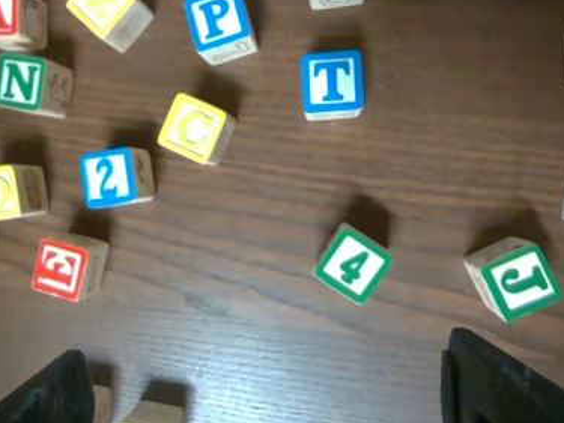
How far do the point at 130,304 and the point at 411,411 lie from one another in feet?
0.575

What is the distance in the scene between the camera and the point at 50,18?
0.950 ft

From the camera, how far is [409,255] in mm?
277

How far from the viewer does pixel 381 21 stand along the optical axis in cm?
27.2

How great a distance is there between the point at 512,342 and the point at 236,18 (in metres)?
0.228

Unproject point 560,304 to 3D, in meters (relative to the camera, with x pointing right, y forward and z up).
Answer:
(0.149, 0.271, -0.050)

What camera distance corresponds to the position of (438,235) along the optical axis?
0.275 metres

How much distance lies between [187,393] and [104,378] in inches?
2.10

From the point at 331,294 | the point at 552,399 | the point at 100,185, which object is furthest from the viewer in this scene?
the point at 331,294

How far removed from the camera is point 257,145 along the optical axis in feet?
0.924

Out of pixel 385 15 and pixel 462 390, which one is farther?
pixel 385 15

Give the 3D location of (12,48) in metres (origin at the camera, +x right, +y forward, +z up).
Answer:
(-0.164, 0.286, 0.099)

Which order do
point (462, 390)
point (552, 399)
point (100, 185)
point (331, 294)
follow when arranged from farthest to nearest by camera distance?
point (331, 294) > point (100, 185) > point (462, 390) > point (552, 399)

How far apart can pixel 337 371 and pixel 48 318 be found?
0.593 ft

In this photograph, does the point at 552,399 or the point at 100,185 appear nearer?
the point at 552,399

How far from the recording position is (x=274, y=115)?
28.0 cm

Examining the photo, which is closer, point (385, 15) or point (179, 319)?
point (385, 15)

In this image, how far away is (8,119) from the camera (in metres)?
0.295

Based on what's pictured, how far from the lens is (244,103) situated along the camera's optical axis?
28.1 centimetres

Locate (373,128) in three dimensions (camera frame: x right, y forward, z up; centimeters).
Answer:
(5.1, 27.5, 4.6)

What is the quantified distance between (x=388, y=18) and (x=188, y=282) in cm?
18.9

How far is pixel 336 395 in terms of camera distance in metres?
0.285

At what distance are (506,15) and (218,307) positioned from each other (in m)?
0.227
